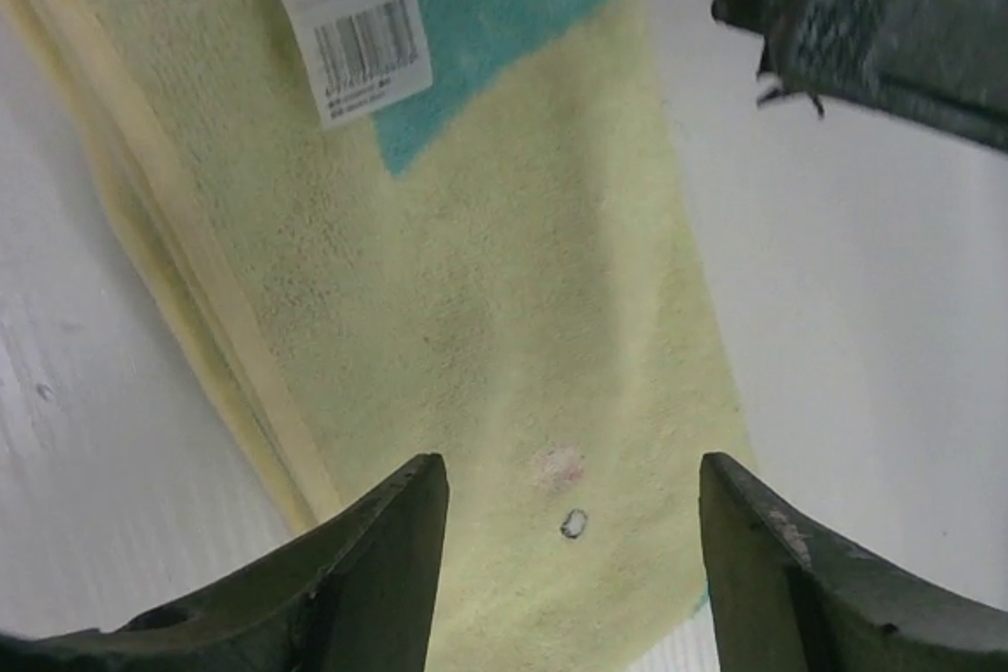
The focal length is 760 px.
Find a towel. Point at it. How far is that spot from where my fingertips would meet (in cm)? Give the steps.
Where the fingertips would meet: at (570, 468), depth ~ 14.9 cm
Towel: at (422, 271), depth ~ 19.5 cm
Forward = object depth - fingertip depth = 19.5 - 14.9 = 4.6 cm
Right of the fingertips ~ -3.9 cm
Down from the fingertips ~ -4.5 cm
Straight-line distance = sqrt(forward**2 + right**2 + down**2) = sqrt(4.6**2 + (-3.9)**2 + (-4.5)**2) = 7.5 cm
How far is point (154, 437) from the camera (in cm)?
17.0
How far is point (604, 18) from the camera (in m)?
0.206
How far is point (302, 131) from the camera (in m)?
0.172
